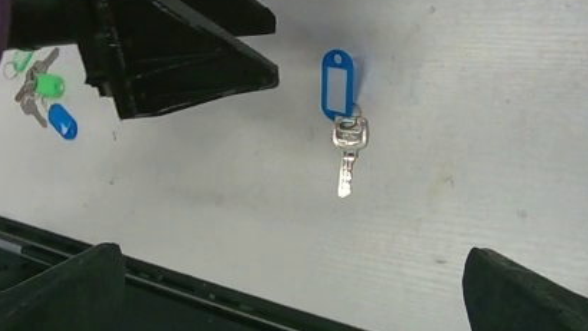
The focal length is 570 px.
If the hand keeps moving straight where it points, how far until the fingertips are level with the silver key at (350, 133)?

The gripper's remaining advance to be level with the silver key at (350, 133) is 180 mm.

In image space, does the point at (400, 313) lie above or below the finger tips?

In the frame, the point at (400, 313) is below the finger tips.

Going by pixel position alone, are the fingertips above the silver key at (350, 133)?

No.

